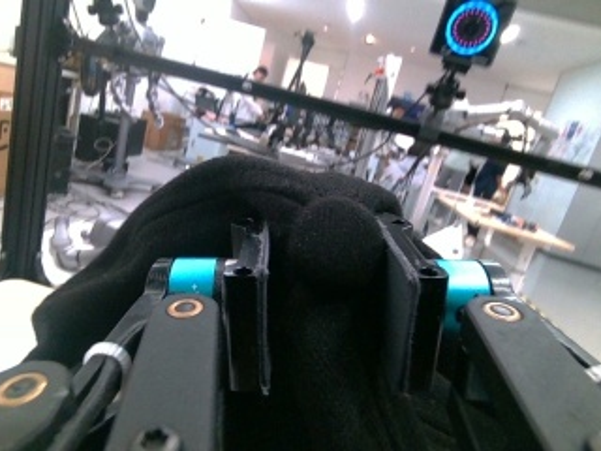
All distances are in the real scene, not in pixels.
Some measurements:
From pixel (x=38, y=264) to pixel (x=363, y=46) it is 5.07m.
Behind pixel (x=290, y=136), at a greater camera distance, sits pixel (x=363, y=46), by 2.97m.
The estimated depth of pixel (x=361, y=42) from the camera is 5.32m.
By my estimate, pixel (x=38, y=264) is 1.20m from the camera.
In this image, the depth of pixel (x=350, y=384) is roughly 0.08m.
